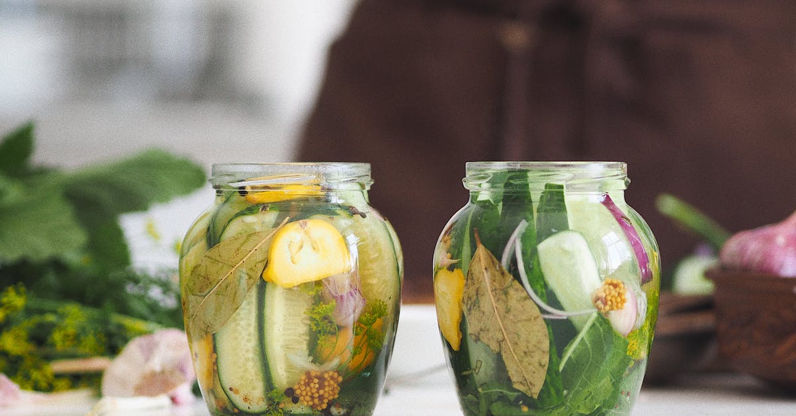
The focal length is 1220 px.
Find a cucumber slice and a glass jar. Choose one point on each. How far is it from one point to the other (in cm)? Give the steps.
Cucumber slice: at (243, 357), depth: about 58.3 cm
Glass jar: at (546, 288), depth: about 55.5 cm
Gap across the image: about 14.5 cm
Depth gap = 58.3 - 55.5 = 2.8 cm
Distance = sqrt(gap across the image^2 + depth gap^2) = sqrt(14.5^2 + 2.8^2) = 14.8 cm
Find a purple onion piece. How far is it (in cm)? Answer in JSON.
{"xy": [630, 237], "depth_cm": 57.4}
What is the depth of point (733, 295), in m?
0.72
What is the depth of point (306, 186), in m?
0.60
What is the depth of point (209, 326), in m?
0.59
